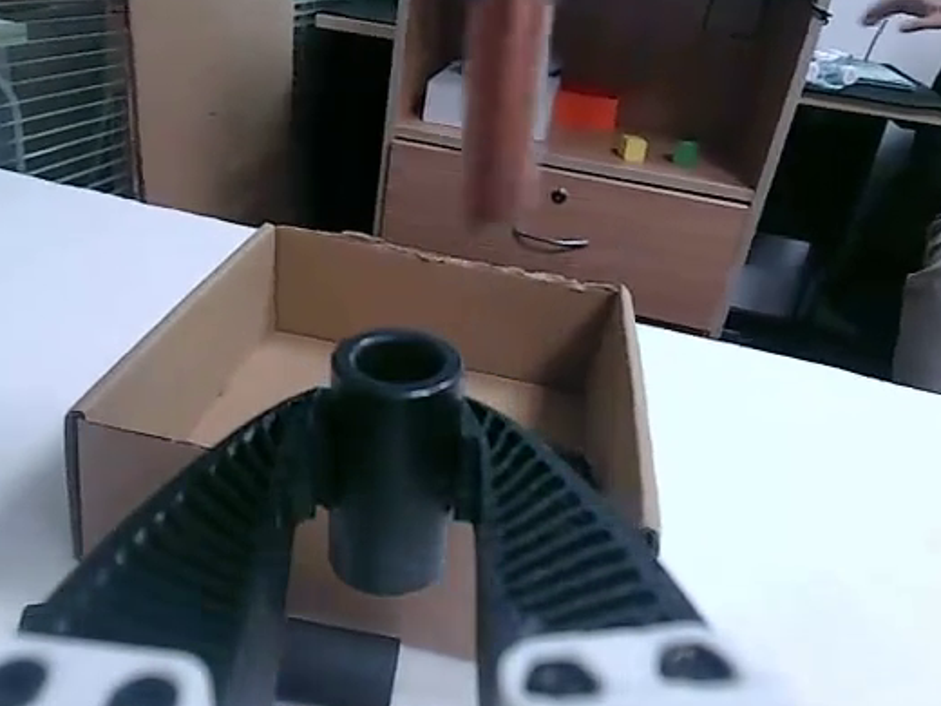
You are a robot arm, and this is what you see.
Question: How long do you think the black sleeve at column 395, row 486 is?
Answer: close to 4.3 centimeters

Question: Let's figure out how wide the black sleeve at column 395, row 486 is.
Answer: Close to 1.9 centimeters.

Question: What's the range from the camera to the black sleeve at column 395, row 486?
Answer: Around 12.3 centimeters.

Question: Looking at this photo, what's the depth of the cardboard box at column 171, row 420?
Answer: The depth is 25.9 centimeters.

